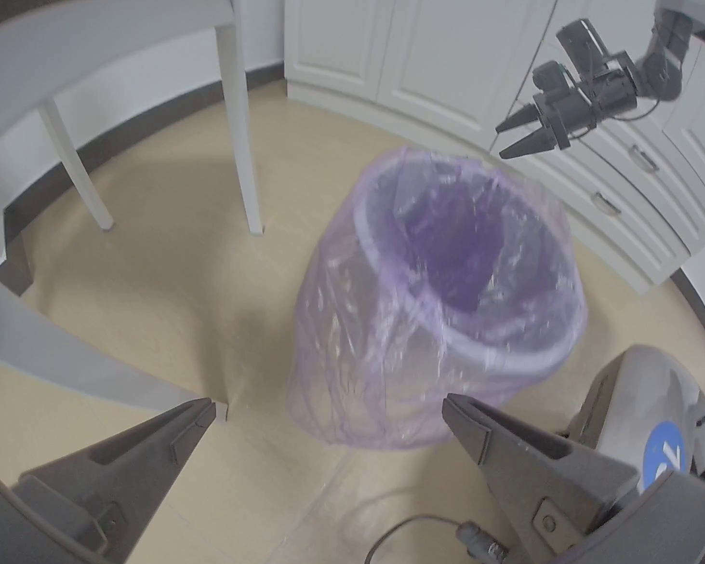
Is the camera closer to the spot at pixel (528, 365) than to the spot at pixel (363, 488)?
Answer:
yes
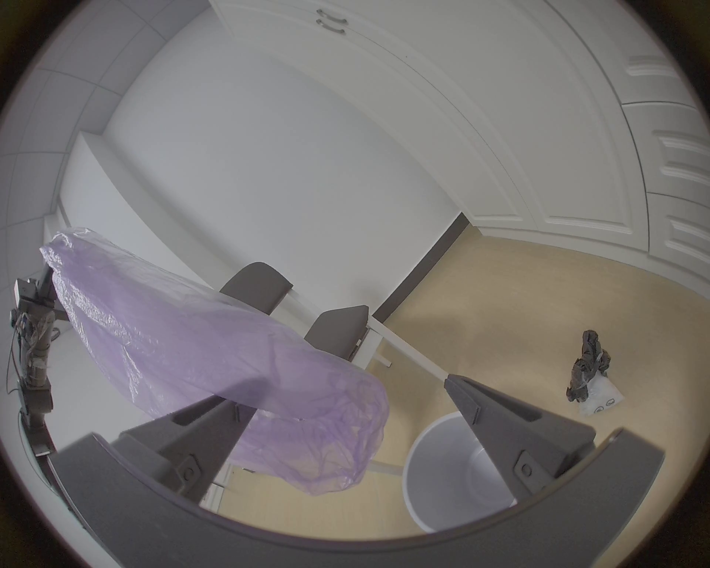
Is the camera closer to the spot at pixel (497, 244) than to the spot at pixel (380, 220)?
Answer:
yes
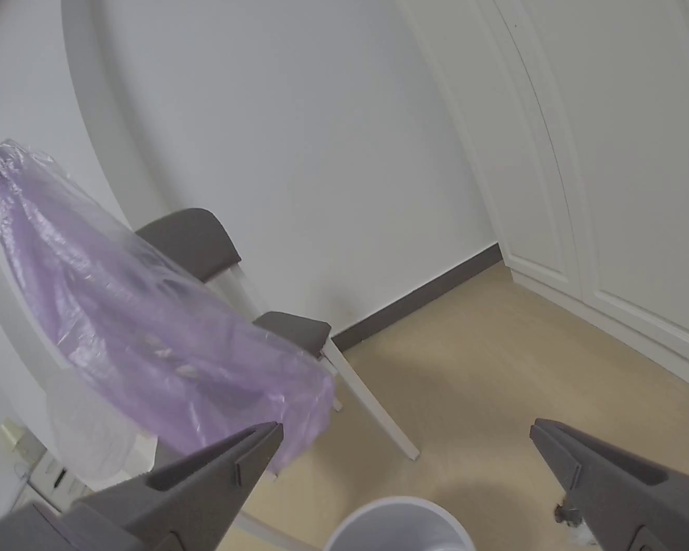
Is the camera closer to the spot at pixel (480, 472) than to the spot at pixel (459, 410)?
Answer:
yes
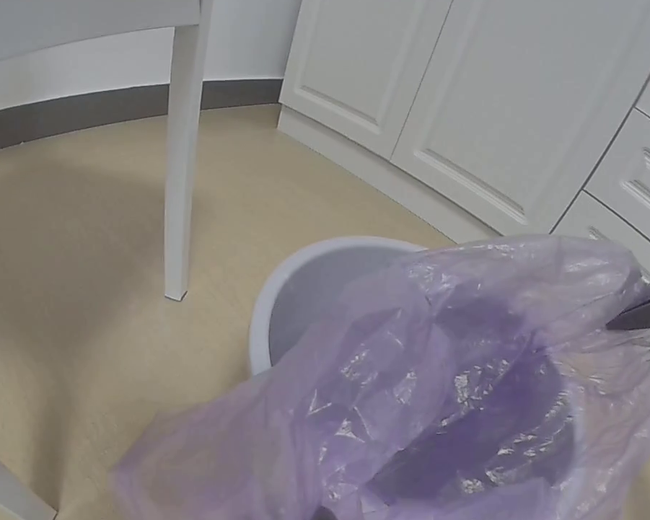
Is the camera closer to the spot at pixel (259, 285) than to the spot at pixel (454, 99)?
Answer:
yes
